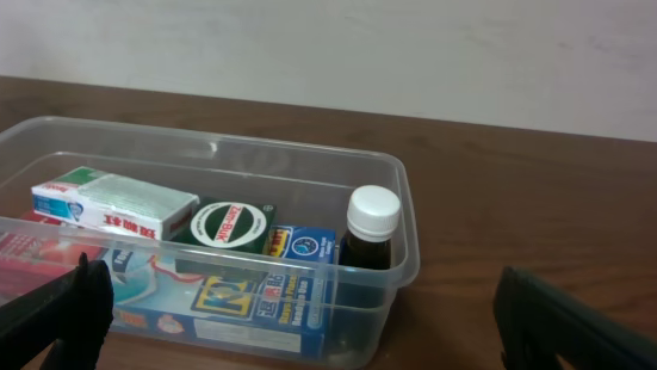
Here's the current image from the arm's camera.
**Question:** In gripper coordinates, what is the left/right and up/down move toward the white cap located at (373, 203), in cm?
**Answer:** right: 4.1 cm; down: 5.0 cm

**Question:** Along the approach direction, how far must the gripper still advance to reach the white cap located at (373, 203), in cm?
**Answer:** 12.3 cm

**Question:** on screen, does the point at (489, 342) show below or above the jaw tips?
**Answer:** below

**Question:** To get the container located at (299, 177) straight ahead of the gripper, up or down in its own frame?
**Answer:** down

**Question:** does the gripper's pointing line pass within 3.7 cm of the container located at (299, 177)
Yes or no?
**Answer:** no

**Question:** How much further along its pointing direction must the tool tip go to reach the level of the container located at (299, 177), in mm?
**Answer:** 218 mm

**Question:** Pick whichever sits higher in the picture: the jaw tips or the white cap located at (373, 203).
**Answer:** the white cap located at (373, 203)

